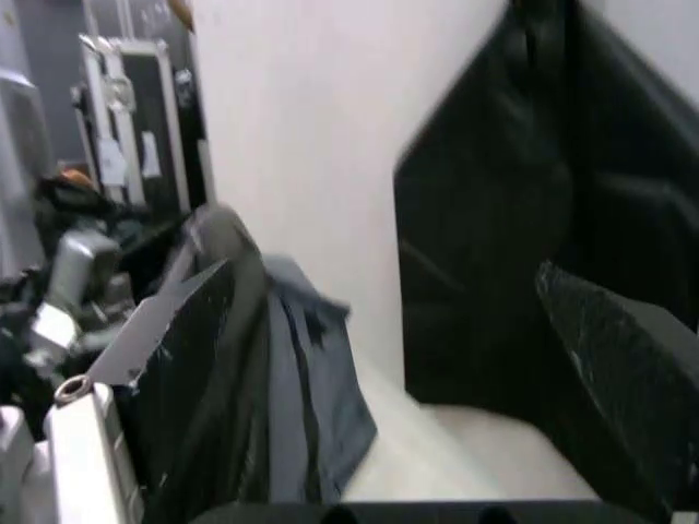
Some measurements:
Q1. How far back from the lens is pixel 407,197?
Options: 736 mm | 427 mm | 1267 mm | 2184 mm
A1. 427 mm

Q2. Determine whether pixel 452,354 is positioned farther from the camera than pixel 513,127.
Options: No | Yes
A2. Yes

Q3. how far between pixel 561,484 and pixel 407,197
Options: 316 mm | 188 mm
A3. 316 mm

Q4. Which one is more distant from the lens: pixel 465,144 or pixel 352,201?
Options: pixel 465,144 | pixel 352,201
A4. pixel 352,201

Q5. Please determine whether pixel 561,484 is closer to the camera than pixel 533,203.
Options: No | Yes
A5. No

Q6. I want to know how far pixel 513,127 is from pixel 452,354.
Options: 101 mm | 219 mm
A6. 219 mm

